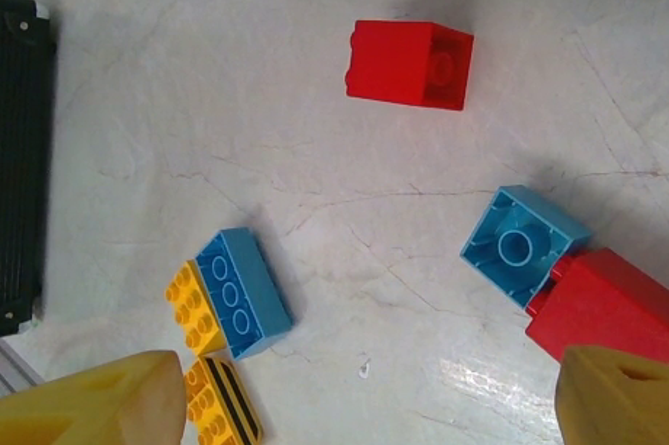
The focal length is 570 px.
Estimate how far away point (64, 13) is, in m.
0.493
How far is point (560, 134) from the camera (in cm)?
21.2
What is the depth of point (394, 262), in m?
0.263
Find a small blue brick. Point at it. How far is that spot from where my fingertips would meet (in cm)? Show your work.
Where the fingertips would meet: pixel (368, 380), depth ≈ 9.3 cm
Small blue brick: pixel (252, 314), depth ≈ 30.1 cm
Ahead = object depth − fingertip depth = 30.1 − 9.3 = 20.8 cm
Right of the fingertips ≈ -5.8 cm
Down from the fingertips ≈ 4.4 cm
Distance = √(ahead² + right² + down²) = √(20.8² + (-5.8)² + 4.4²) = 22.0 cm
